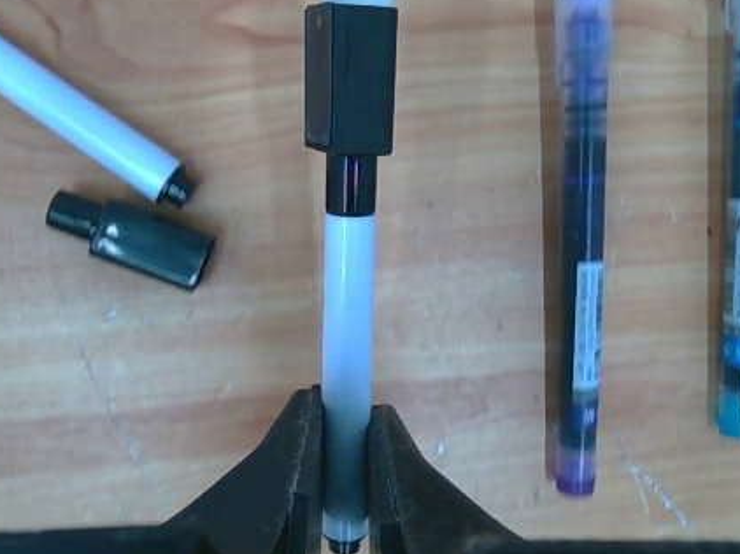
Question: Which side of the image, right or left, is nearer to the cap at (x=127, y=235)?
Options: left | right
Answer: left

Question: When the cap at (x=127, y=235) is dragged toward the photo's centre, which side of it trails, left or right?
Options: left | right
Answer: left

